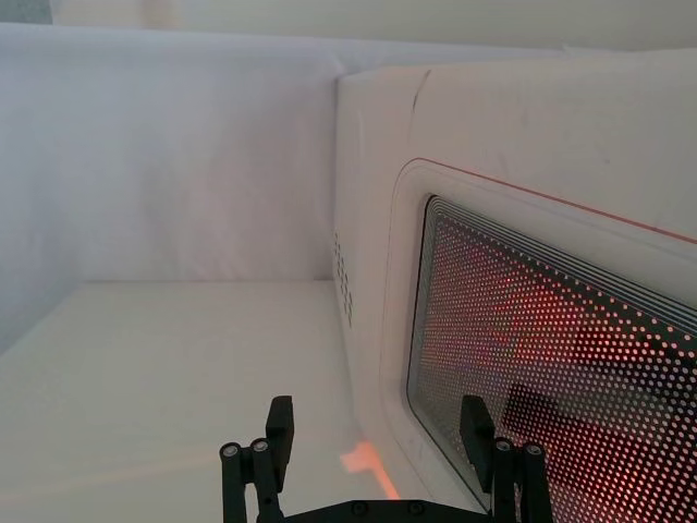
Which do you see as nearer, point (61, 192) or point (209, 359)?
point (209, 359)

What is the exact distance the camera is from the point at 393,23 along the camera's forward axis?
559 mm

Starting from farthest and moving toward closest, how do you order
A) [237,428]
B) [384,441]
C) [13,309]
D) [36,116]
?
[13,309] > [36,116] > [237,428] > [384,441]

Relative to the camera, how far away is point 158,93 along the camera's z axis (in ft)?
1.56

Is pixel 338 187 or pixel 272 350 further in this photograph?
pixel 338 187

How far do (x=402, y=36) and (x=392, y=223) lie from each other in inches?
16.36

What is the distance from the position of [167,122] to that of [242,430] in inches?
13.83

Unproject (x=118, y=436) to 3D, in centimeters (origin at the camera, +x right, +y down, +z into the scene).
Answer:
(-17.7, 13.2, 32.4)

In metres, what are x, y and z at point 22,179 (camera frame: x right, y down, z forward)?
(-0.381, -0.095, 0.494)

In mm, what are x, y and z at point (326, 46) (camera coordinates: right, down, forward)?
(-29, -240, 479)

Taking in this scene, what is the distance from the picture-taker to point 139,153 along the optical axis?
1.634ft

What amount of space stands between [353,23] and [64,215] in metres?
0.43

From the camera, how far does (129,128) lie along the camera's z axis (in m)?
0.49

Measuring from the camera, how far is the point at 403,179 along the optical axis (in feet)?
0.78

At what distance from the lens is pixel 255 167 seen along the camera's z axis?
20.43 inches

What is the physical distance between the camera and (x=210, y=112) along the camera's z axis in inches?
19.31

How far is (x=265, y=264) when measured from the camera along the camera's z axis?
567 mm

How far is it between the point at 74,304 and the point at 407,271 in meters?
0.42

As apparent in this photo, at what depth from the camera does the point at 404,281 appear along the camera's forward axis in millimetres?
264

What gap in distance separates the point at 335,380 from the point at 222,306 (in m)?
0.18

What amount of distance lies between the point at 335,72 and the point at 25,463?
45.3 centimetres

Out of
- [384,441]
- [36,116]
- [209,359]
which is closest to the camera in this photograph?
[384,441]
